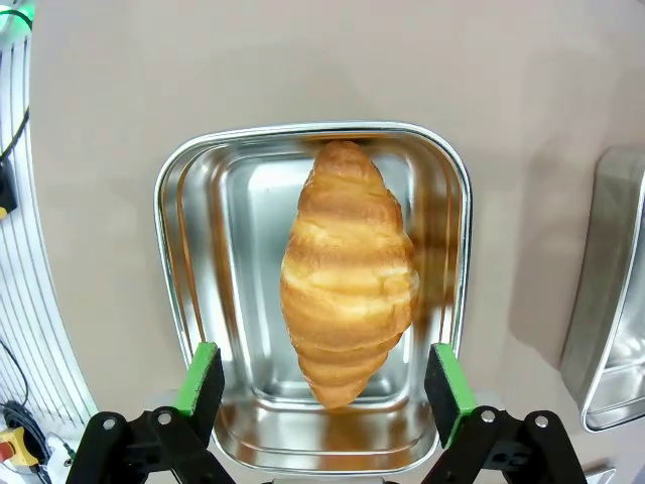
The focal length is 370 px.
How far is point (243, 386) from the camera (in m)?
0.220
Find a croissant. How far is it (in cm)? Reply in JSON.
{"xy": [348, 273], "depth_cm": 15.6}
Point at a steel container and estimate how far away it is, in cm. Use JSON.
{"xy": [186, 202], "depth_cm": 15.8}
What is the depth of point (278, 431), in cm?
20.9
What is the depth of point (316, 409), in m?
0.224
